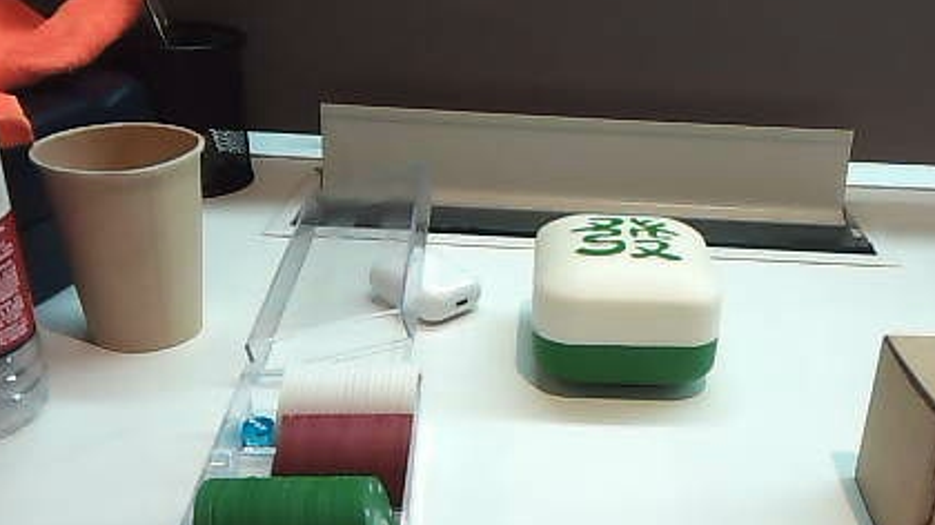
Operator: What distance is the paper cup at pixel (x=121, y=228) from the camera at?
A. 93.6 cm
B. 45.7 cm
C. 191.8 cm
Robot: B.
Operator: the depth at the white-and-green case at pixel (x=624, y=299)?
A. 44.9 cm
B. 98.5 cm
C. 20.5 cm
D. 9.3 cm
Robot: A.
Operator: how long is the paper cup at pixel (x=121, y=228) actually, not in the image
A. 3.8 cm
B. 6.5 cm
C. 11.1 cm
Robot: C.
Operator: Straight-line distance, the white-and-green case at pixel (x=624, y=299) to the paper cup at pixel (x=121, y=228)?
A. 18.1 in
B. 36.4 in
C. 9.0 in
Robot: C.
